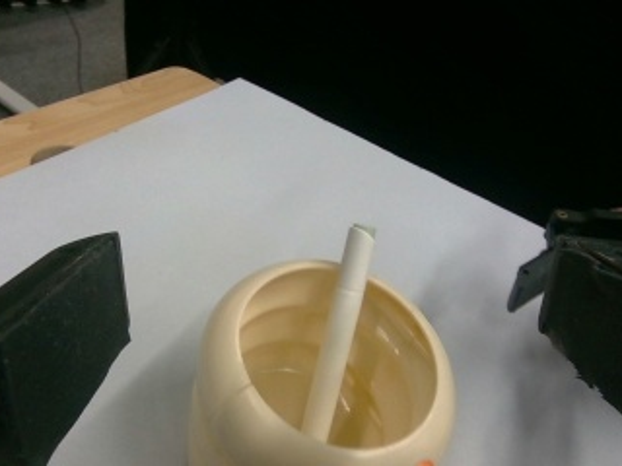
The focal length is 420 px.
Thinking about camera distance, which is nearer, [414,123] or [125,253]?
[125,253]

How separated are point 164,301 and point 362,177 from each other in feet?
0.812

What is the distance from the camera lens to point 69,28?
77.26 inches

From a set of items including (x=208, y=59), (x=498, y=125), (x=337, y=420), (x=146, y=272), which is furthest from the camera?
(x=208, y=59)

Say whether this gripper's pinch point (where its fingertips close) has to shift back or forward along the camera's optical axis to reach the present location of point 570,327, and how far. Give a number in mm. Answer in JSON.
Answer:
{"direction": "back", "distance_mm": 32}

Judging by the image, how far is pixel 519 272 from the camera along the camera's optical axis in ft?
0.772

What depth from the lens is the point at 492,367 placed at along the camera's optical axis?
30.5 centimetres

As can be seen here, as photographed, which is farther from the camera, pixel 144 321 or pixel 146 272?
pixel 146 272

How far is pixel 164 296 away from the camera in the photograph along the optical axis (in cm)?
27.5

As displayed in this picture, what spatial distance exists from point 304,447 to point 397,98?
0.995 m

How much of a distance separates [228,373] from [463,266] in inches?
11.30

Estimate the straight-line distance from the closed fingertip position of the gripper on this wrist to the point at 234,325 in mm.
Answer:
60

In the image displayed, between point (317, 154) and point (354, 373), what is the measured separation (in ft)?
0.899

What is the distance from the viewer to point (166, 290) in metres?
0.278

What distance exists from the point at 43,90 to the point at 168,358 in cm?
170.8

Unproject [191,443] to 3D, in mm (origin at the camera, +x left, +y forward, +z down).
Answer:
(55, 191, 97)

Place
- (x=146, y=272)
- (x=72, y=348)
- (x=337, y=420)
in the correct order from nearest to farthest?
(x=72, y=348)
(x=337, y=420)
(x=146, y=272)

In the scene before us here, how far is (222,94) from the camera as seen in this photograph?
19.40 inches

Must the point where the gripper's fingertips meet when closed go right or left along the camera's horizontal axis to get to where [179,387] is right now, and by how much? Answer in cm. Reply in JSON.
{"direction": "left", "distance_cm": 7.9}

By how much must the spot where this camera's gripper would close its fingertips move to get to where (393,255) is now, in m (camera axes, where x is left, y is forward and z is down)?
(-0.066, 0.252, 0.012)

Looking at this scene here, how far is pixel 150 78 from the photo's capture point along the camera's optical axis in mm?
520

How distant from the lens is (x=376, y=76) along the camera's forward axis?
3.412 feet

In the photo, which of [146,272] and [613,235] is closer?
[613,235]

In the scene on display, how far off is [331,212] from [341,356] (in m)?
0.222

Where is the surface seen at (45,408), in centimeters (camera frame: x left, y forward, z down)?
(4.1, 6.3, 2.7)

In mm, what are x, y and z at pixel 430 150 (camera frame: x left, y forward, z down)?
(-284, 1019, -197)

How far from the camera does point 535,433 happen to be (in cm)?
27.5
